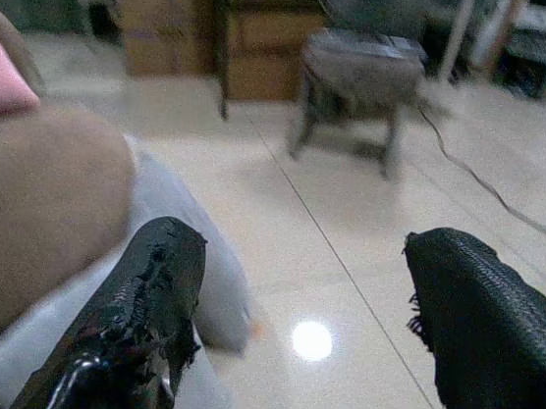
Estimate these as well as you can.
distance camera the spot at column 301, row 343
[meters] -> 0.87 m
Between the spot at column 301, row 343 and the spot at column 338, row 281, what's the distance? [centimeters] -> 22 cm
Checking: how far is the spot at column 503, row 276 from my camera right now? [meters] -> 0.07 m
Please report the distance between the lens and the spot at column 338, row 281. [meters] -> 1.03 m
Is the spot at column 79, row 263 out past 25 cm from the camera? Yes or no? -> yes
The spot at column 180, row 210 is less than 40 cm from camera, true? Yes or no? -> no
